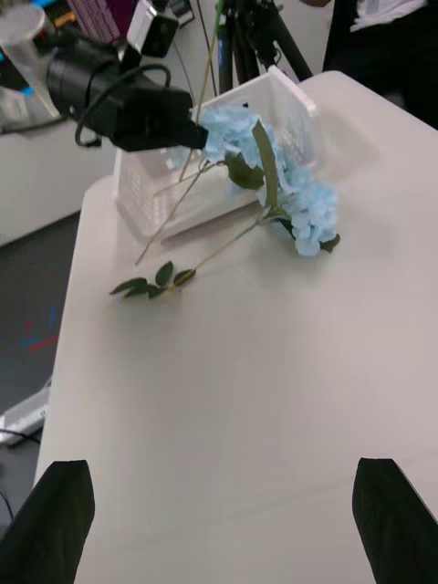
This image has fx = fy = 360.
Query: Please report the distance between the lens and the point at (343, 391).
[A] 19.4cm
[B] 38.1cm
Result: [B]
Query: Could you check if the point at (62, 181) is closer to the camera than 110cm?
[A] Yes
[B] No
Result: [B]
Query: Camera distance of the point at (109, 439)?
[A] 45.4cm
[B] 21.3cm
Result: [A]
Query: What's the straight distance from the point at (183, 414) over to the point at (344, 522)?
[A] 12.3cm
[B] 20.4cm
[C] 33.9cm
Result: [B]
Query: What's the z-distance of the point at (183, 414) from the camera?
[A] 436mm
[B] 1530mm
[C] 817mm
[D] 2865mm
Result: [A]
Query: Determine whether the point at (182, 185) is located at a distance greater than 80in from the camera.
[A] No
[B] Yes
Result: [A]
